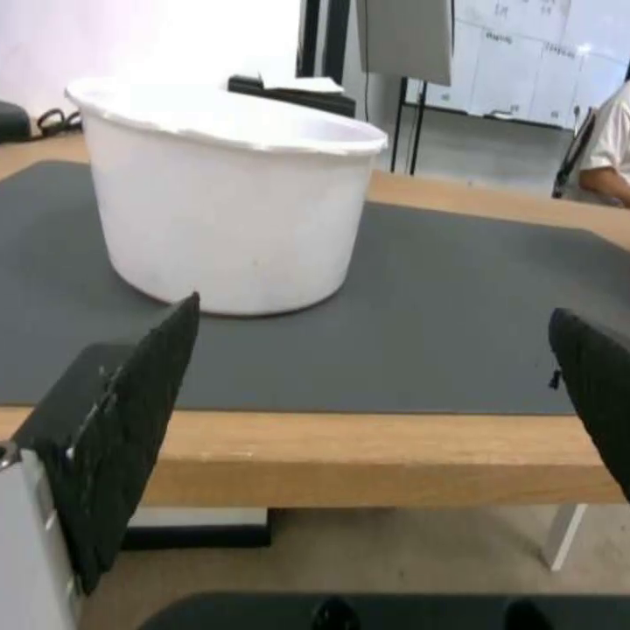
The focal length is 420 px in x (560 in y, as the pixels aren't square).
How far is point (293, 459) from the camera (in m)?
0.22
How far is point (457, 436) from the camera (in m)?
0.25
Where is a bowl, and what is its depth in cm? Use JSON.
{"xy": [227, 193], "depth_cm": 24.9}
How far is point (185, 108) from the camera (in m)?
0.41
